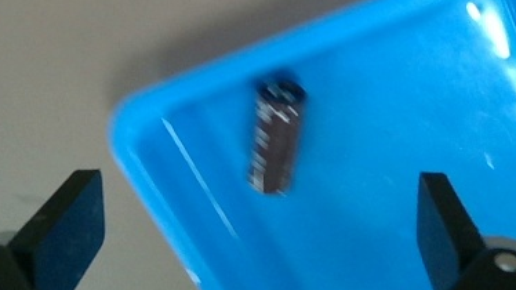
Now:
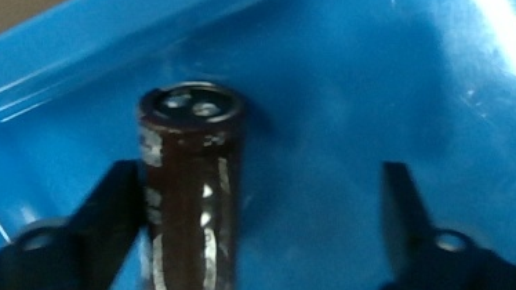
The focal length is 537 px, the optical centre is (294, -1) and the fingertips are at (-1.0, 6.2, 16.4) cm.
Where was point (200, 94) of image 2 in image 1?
[287, 90]
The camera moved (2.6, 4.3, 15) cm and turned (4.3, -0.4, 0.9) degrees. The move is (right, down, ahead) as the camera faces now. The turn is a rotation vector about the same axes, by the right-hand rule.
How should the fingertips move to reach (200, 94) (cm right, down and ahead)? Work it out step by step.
Match in image 1: (287, 90)
Lens distortion: small
With the camera's turn undone = (287, 90) rotated by (-4.3, 0.4, -0.9) degrees = (292, 132)
Shift in x = 292 − 200 = 92 px
Pixels from centre = 292 − 294 = -2 px
Depth = (focal length × move right − pixels from centre × move ahead) / shift = (537 × 2.6 − (-2) × 15) / 92 = (1396.2 − (-30)) / 92 = 1426.2 / 92 = 15.5 cm
Right of the camera = (x − centre x) × depth / focal length = (200 − 294) × 15.5 / 537 = -2.7 cm
Down from the camera = (y − centre y) × depth / focal length = (94 − (-1)) × 15.5 / 537 = 2.7 cm
Offset = (right, down, depth) − fingertips = (-2.7, 2.7, 15.5) − (-1.0, 6.2, 16.4) = (-1.7, -3.5, -0.9) cm
Would closing now pinch that exact spot? no
